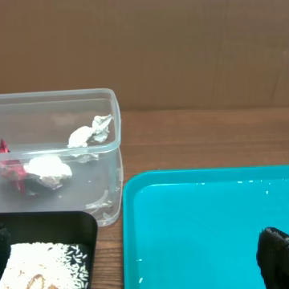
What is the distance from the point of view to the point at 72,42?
0.527m

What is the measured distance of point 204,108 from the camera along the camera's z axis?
62.4 cm

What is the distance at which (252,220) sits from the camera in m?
0.318

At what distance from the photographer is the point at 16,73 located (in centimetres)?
55.4

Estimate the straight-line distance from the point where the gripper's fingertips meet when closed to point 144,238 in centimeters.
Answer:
21.1

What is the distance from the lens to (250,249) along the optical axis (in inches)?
11.11

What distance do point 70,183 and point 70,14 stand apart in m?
0.370

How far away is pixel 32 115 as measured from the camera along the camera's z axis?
1.387 ft

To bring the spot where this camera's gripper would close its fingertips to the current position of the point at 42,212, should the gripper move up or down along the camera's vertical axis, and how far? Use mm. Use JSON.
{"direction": "down", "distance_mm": 38}

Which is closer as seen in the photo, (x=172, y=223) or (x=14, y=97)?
(x=172, y=223)

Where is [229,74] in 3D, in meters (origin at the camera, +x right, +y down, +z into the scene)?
(0.187, -0.156, 0.585)

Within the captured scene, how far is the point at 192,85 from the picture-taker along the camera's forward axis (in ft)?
1.943

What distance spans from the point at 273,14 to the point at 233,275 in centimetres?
50.4

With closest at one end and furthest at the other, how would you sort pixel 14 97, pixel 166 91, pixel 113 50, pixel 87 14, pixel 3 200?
pixel 3 200 < pixel 14 97 < pixel 87 14 < pixel 113 50 < pixel 166 91

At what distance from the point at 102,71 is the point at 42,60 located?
0.415 feet

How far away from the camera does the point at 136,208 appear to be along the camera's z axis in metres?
0.335

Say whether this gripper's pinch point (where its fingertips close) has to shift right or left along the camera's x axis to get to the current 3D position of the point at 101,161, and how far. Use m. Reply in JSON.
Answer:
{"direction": "left", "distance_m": 0.041}

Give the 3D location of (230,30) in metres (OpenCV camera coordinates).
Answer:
(0.176, -0.232, 0.538)

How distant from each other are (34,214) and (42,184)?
33 millimetres

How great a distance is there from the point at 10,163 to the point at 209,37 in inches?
17.99

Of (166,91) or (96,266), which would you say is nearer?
(96,266)

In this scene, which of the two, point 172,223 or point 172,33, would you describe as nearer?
point 172,223

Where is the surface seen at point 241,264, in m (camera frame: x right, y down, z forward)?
(0.099, 0.122, 0.266)

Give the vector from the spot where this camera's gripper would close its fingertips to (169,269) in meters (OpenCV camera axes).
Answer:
(0.029, 0.091, 0.166)

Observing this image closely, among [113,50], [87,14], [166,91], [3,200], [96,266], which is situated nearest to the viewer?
[96,266]

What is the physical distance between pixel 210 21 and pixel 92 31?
0.780 ft

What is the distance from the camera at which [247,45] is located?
1.823 ft
